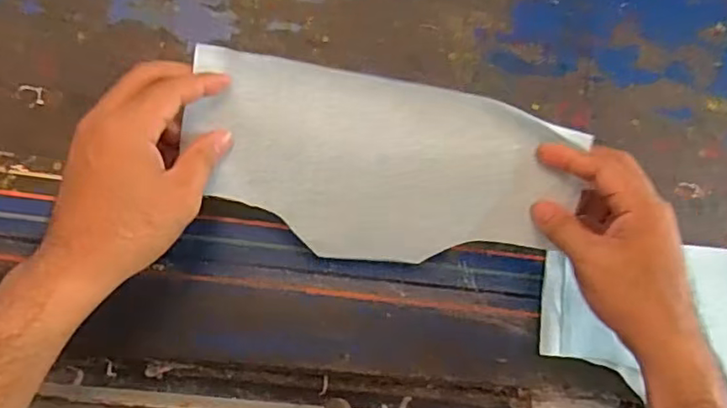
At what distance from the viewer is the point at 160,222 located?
1.151ft

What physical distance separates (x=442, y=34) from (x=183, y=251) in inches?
10.69

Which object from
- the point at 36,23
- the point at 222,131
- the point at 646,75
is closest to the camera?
the point at 222,131

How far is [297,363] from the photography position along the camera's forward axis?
48.3cm

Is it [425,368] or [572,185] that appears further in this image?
[425,368]

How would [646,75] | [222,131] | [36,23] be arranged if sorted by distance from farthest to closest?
[646,75]
[36,23]
[222,131]

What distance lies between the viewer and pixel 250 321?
479 mm

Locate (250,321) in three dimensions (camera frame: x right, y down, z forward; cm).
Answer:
(-8.9, 9.4, 47.9)

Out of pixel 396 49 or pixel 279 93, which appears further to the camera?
pixel 396 49

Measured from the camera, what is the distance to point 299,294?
46.9 centimetres

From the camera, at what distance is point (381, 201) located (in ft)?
1.43

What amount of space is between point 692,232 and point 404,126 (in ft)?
0.93

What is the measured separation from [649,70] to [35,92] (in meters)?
0.50

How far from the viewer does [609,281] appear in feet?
1.22

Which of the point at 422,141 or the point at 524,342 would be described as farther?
the point at 524,342

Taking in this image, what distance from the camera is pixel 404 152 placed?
432mm

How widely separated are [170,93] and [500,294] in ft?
0.96

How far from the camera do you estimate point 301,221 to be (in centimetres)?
42.7

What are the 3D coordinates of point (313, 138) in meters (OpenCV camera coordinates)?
(-0.034, -0.046, 0.420)

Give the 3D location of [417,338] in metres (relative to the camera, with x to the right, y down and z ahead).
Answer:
(0.043, 0.107, 0.480)

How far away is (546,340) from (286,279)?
0.708 ft

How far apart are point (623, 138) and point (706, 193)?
9.0cm

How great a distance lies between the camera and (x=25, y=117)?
1.457 feet
